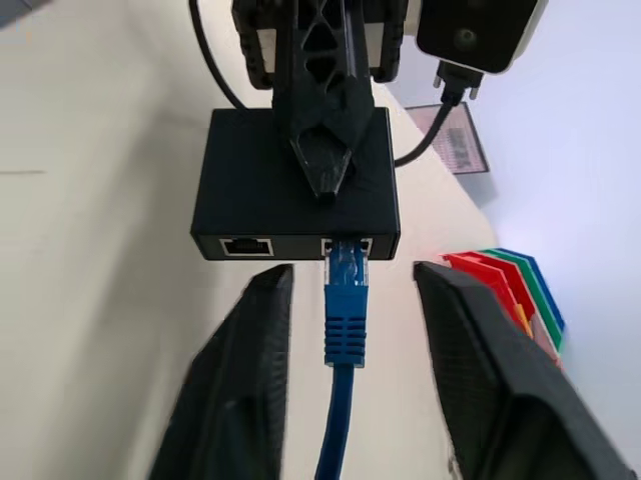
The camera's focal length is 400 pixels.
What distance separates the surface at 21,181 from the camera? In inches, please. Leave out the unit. 6.3
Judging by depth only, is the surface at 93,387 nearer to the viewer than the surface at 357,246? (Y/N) N
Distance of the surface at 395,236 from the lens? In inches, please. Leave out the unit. 4.2
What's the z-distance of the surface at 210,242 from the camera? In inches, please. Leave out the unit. 4.2
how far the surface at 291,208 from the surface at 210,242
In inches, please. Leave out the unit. 1.0
